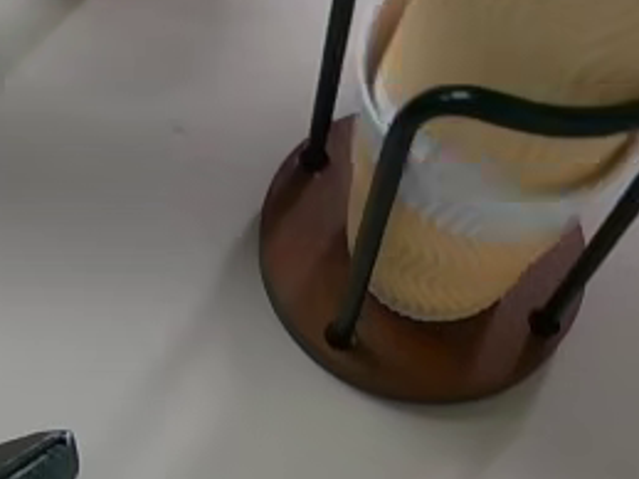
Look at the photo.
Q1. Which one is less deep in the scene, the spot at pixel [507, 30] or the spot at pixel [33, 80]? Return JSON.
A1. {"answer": "spot at pixel [507, 30]"}

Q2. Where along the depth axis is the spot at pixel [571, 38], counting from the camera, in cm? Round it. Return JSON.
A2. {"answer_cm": 19}

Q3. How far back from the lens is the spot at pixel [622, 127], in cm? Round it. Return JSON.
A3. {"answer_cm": 19}

